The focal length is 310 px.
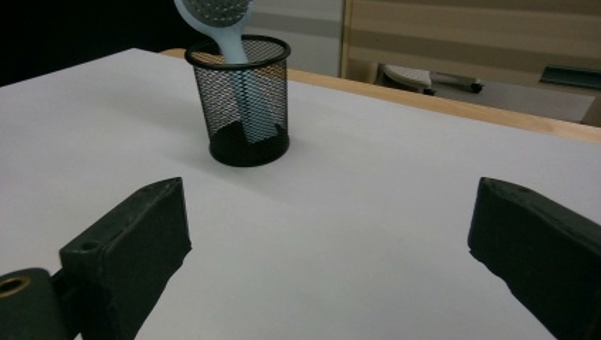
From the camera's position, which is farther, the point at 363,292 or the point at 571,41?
the point at 571,41

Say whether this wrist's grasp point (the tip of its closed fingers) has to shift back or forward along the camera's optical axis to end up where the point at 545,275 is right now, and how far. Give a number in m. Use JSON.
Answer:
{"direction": "back", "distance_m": 0.044}

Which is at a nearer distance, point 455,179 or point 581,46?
point 455,179

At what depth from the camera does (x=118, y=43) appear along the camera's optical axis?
36.59 inches

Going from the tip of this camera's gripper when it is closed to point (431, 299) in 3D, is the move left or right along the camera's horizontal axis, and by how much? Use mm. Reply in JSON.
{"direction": "right", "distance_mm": 70}

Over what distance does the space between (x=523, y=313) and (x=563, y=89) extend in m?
1.352

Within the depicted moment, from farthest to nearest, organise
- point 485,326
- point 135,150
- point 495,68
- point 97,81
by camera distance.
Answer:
point 495,68 > point 97,81 > point 135,150 > point 485,326

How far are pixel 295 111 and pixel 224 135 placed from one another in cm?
13.3

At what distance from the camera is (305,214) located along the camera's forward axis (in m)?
0.243

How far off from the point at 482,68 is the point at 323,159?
1249 mm

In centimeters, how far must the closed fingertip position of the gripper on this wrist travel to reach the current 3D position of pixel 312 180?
16.4

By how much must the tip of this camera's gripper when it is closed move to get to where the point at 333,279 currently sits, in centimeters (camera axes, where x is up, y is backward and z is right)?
(-6.4, -8.3, 1.3)

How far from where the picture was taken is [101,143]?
0.328m

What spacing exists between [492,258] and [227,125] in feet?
0.750

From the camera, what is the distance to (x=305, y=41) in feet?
4.955

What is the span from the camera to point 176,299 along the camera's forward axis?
0.185 meters

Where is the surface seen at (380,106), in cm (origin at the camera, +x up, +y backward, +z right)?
(8.0, -39.5, 10.3)

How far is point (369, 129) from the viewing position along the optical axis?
0.350 metres

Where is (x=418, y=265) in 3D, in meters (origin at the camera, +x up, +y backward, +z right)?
(-0.064, -0.203, 0.079)

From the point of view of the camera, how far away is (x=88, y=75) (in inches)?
19.34

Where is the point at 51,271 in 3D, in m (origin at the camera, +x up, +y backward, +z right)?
(-0.067, -0.200, -0.163)

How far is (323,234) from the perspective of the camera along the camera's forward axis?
8.89 inches

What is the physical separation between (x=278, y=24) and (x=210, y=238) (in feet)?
5.001

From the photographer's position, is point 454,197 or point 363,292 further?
point 454,197

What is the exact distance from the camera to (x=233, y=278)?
0.646 ft

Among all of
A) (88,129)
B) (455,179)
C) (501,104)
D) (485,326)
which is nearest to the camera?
(485,326)

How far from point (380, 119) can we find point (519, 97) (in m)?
1.959
